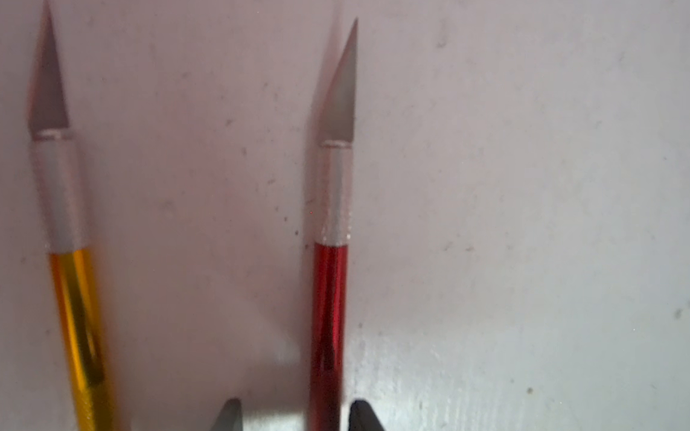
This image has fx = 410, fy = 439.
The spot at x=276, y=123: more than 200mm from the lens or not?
no

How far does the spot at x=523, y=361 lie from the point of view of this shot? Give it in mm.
121mm

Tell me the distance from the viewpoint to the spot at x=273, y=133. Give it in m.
0.085m

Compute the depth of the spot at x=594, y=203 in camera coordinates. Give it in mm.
118mm

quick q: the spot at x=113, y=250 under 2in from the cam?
no

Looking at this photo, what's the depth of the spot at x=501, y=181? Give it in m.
0.107m

